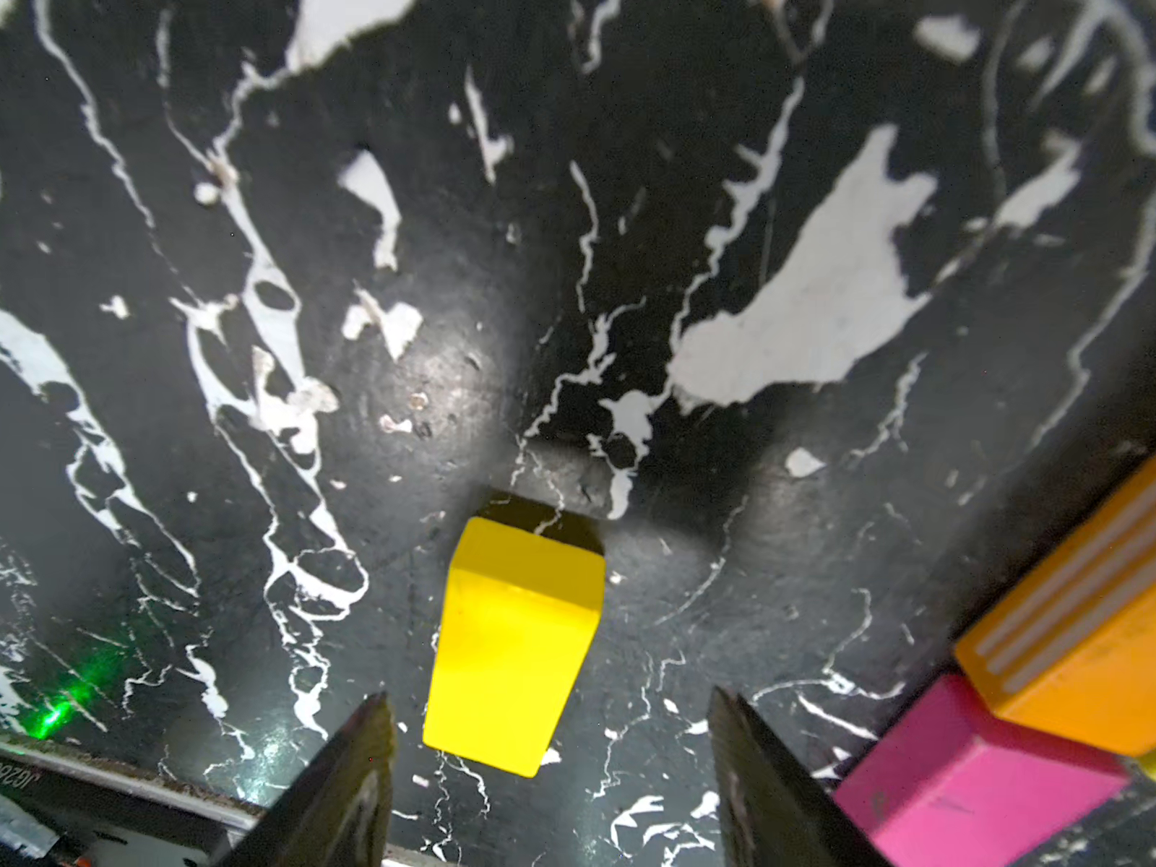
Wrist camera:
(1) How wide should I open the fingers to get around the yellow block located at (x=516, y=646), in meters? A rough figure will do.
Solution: Approximately 0.03 meters
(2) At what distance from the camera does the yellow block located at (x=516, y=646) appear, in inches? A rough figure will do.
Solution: Approximately 4 inches
